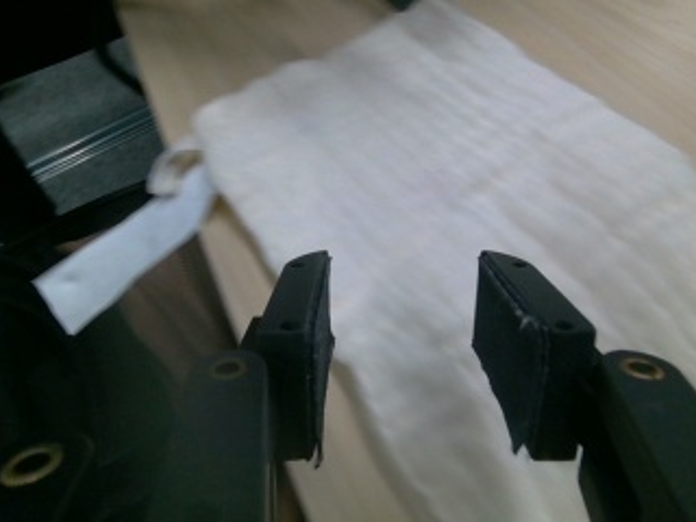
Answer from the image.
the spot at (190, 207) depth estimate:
20.4 cm
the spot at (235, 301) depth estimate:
17.4 cm
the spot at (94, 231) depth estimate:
41.7 cm
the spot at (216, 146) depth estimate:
22.1 cm
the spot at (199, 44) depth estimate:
26.9 cm
